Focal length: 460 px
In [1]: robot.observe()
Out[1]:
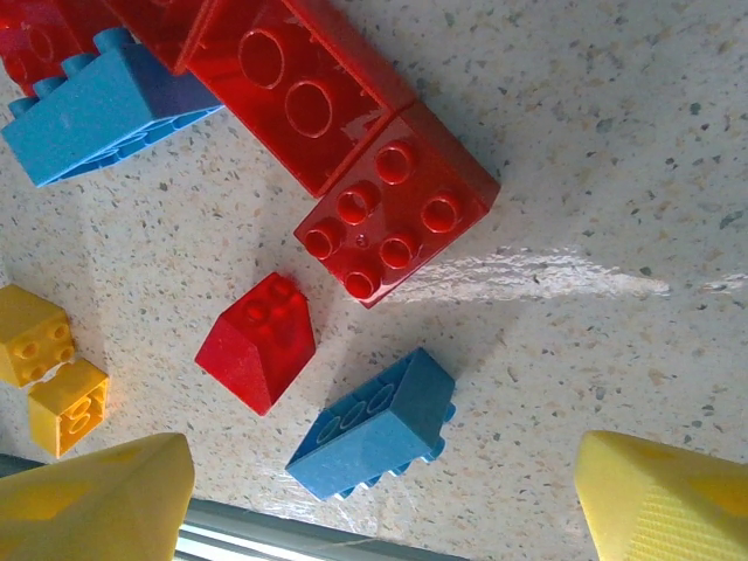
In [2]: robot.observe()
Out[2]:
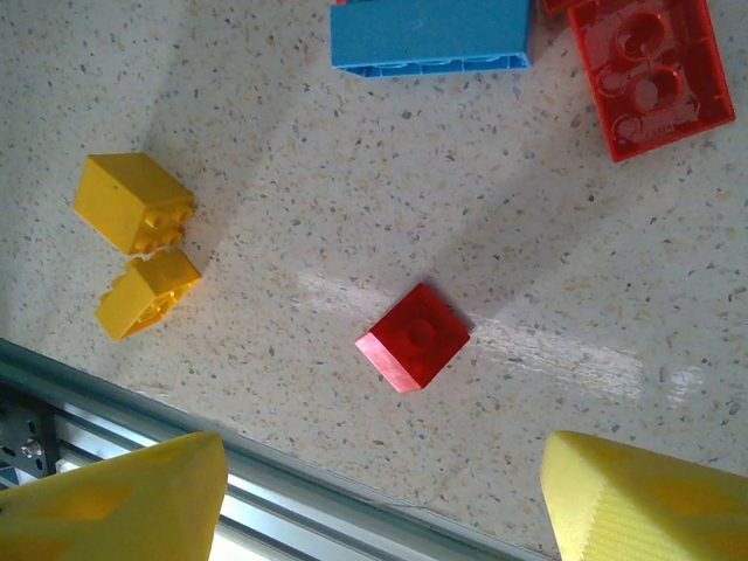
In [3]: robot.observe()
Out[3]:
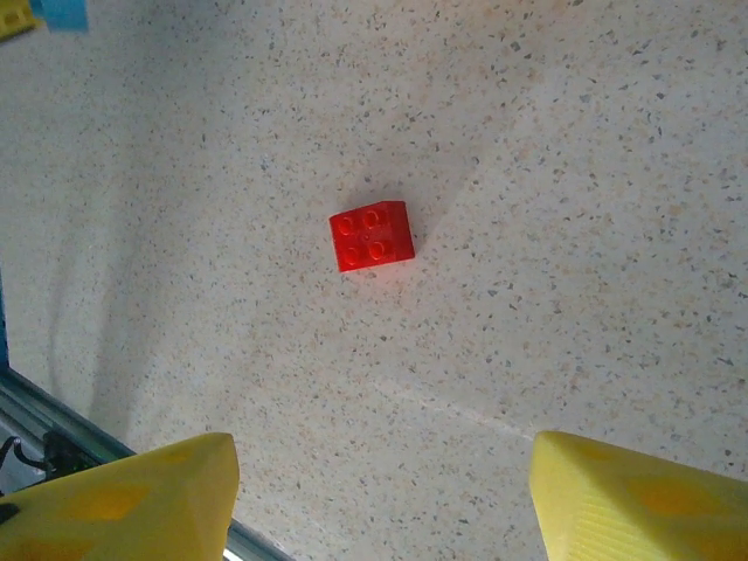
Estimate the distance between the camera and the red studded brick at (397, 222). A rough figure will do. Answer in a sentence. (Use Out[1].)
The camera is 12 cm from the red studded brick at (397, 222).
